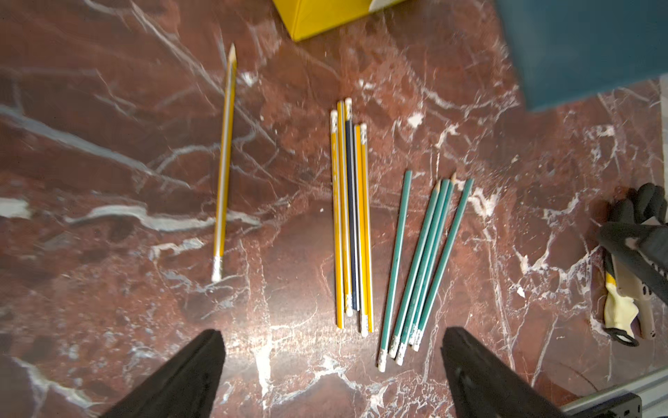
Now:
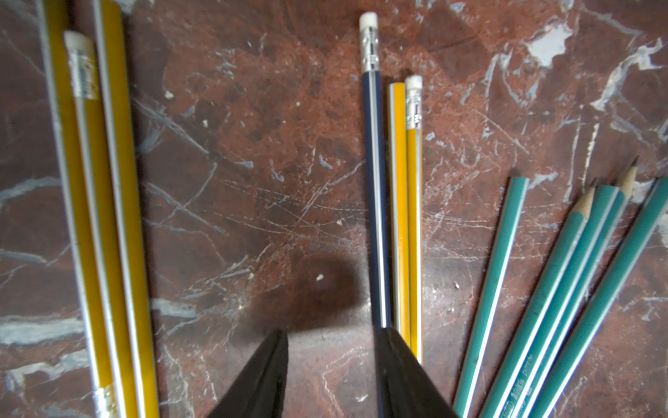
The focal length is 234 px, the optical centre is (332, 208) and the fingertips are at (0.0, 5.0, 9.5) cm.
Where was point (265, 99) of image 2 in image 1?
[302, 125]
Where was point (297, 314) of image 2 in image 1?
[309, 229]
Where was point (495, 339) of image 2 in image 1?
[406, 253]
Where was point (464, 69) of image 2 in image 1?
[383, 124]
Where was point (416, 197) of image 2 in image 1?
[365, 175]
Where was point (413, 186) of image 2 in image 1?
[364, 169]
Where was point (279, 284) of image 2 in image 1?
[302, 211]
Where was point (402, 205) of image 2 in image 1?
[360, 178]
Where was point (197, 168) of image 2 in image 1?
[270, 150]
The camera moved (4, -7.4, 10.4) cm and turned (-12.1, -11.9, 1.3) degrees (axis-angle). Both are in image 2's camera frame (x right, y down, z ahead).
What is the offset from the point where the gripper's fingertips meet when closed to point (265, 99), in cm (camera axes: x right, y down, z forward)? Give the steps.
Match in image 1: (302, 125)
Lens distortion: small
Corrected for the turn = (302, 125) rotated by (12.1, 11.9, -1.3) degrees = (348, 65)
Shift in x = 348 - 265 = 83 px
Pixels from centre = 348 - 332 = 16 px
Depth = (focal length × move right - pixels from centre × move ahead) / shift = (234 × 4 - 16 × 10.4) / 83 = (936 - 166.4) / 83 = 769.6 / 83 = 9.3 cm
Right of the camera ≈ -2.7 cm
Down from the camera ≈ -4.0 cm
Offset = (right, down, depth) - fingertips = (-2.7, -4.0, 9.3) - (0.0, 5.0, 9.5) = (-2.7, -9.0, -0.2) cm
Between the fingers? no
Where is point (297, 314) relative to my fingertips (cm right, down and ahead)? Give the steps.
Match in image 1: (309, 229)
Lens distortion: small
Corrected for the turn = (309, 229) rotated by (12.1, 11.9, -1.3) degrees = (358, 179)
Shift in y = 179 - 314 = -135 px
Pixels from centre = 179 - 208 = -29 px
Depth = (focal length × move down - pixels from centre × move ahead) / shift = (234 × (-7.4) - (-29) × 10.4) / (-135) = (-1731.6 - (-301.6)) / (-135) = -1430 / (-135) = 10.6 cm
Right of the camera ≈ -1.6 cm
Down from the camera ≈ 4.5 cm
Offset = (right, down, depth) - fingertips = (-1.6, 4.5, 10.6) - (0.0, 5.0, 9.5) = (-1.6, -0.5, 1.1) cm
Between the fingers? maybe
